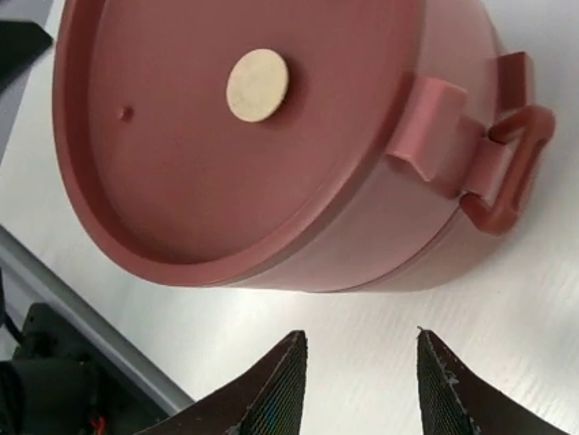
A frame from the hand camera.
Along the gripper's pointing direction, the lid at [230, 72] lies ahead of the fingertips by 69 mm.
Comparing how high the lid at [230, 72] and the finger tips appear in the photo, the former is higher.
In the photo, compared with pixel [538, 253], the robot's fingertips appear lower.
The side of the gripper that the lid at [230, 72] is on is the left.
